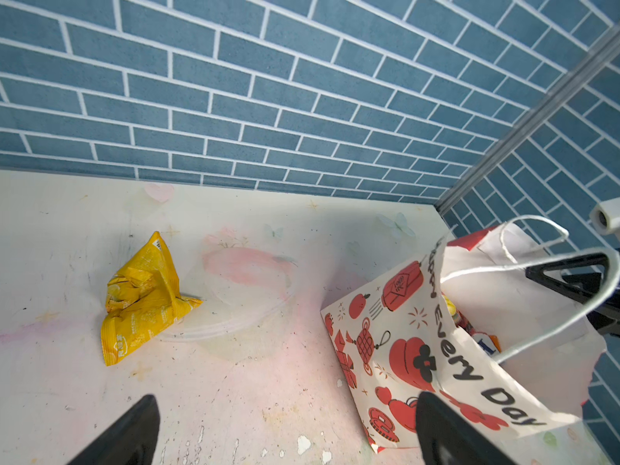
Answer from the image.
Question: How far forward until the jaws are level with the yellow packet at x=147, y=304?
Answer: 8.5 in

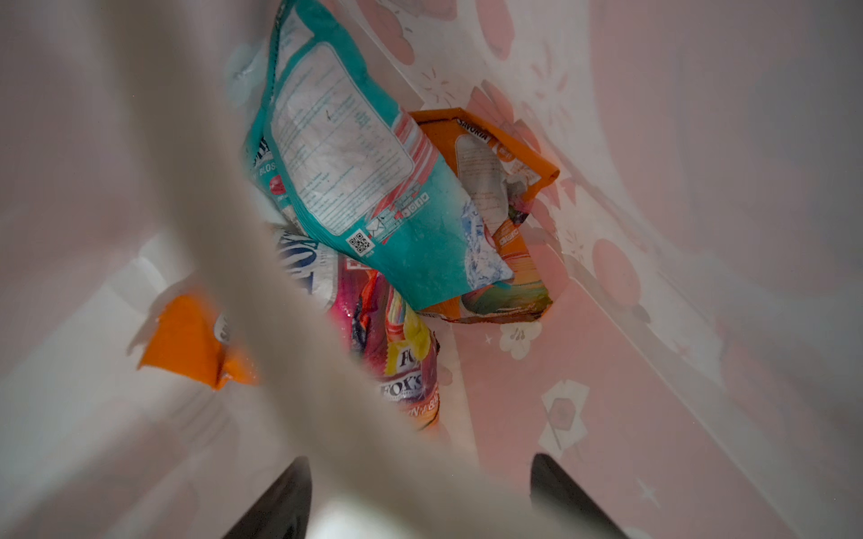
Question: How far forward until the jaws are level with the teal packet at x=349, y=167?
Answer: 3.7 in

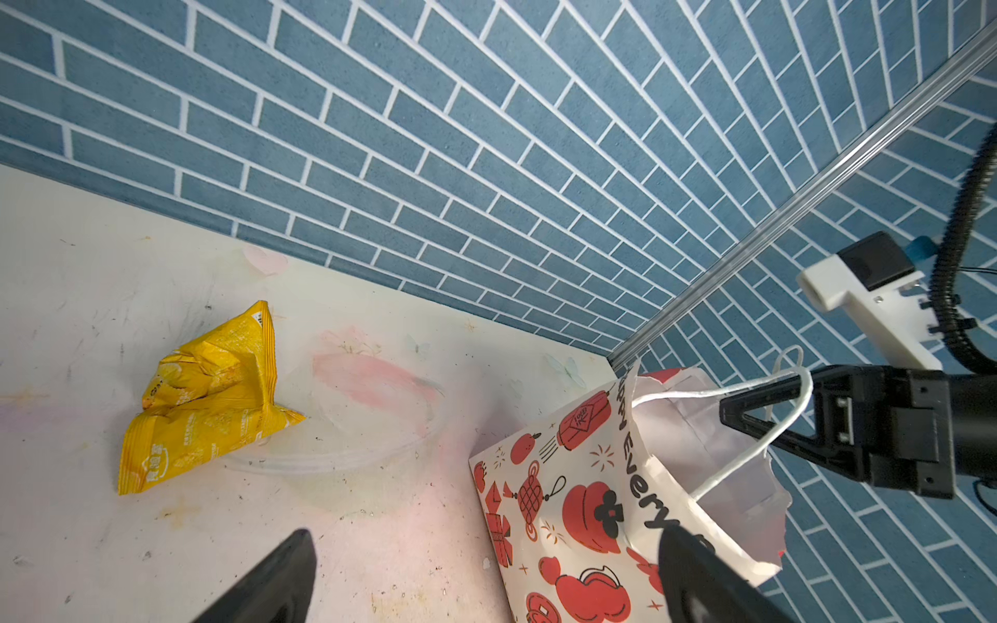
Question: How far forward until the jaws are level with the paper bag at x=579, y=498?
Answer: 5.3 in

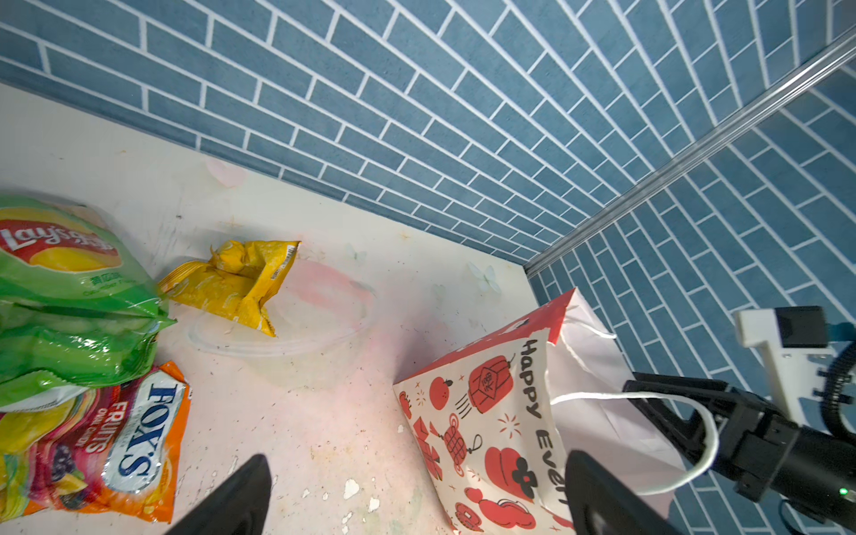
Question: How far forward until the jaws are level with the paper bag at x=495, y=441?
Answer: 5.4 in

